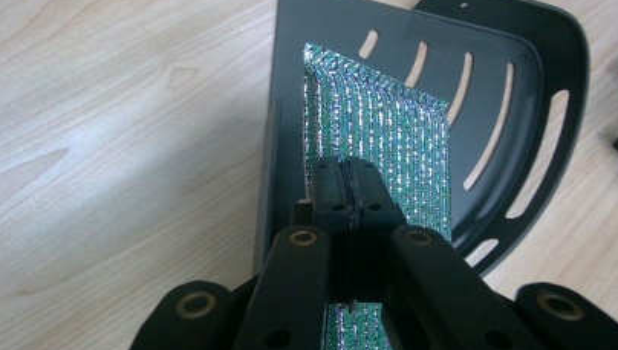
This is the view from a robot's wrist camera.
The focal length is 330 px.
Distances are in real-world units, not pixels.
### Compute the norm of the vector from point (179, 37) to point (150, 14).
22 millimeters.

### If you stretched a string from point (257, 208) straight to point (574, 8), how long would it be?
337 millimeters.

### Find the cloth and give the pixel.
(400, 135)

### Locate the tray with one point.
(545, 83)

